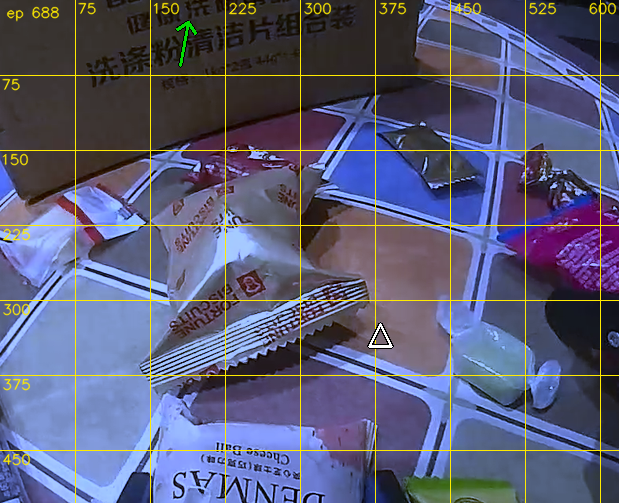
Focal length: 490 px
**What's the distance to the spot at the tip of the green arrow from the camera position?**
Around 197 millimetres.

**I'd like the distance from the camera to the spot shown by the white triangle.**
Maybe 154 millimetres.

